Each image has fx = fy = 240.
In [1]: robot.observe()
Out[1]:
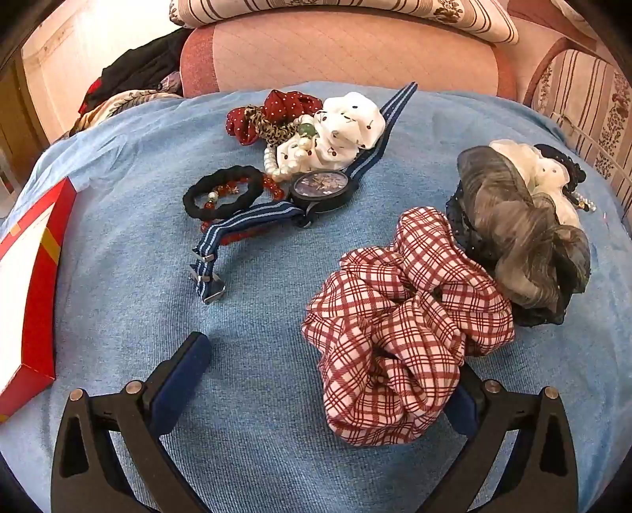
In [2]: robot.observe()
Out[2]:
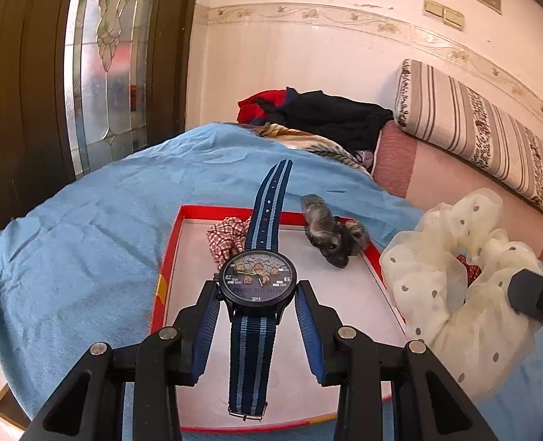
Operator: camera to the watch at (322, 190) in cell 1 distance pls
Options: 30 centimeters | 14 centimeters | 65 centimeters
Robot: 14 centimeters
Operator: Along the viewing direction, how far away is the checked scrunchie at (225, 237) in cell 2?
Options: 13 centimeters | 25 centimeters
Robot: 25 centimeters
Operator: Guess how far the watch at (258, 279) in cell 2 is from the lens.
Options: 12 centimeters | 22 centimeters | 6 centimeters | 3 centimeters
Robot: 12 centimeters
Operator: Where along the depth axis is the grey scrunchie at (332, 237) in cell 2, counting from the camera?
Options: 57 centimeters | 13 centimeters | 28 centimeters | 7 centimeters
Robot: 28 centimeters
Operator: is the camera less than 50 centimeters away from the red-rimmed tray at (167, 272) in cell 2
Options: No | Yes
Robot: Yes
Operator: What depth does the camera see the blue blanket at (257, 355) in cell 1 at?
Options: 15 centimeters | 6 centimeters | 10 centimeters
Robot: 10 centimeters
